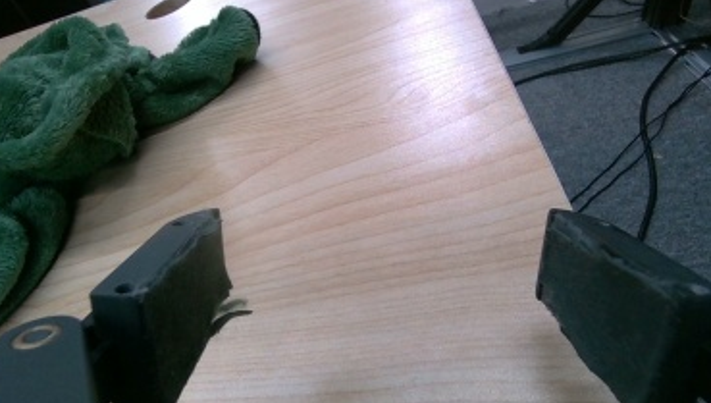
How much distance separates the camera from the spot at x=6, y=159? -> around 16.4 centimeters
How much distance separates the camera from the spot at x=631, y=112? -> around 98.9 centimeters
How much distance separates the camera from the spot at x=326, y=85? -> around 22.4 centimeters
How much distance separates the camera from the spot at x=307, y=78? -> around 23.4 centimeters
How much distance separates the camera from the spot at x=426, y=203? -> around 15.3 centimeters
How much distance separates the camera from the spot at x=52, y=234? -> around 18.8 centimeters
